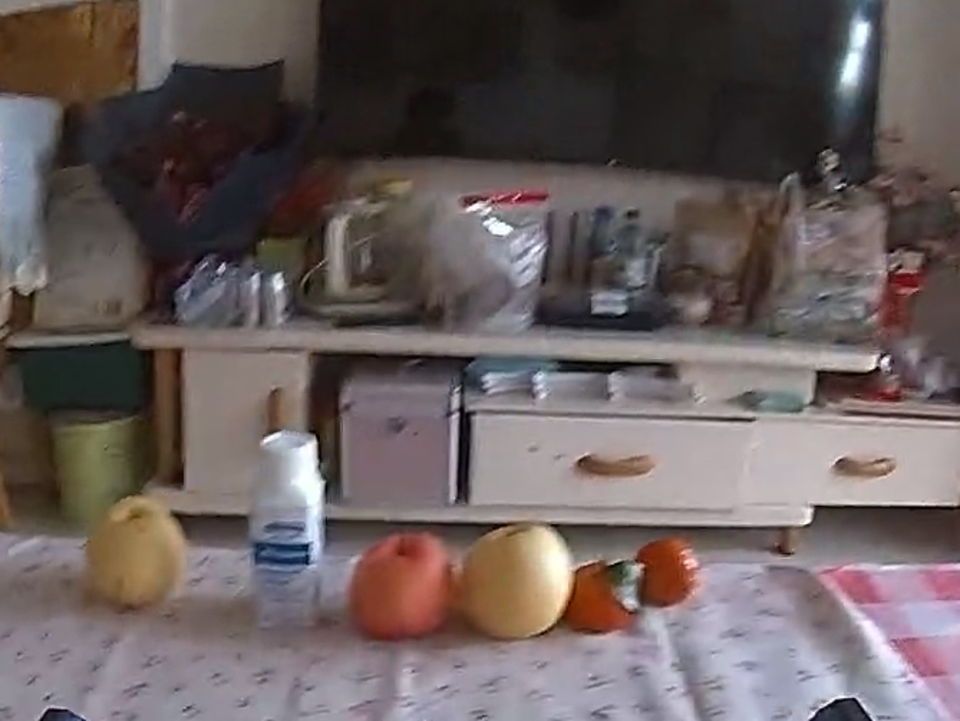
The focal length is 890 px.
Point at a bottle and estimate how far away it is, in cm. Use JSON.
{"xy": [290, 489], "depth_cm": 59.5}
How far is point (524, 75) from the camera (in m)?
1.676
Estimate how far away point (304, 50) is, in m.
1.681
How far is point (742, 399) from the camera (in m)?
1.686
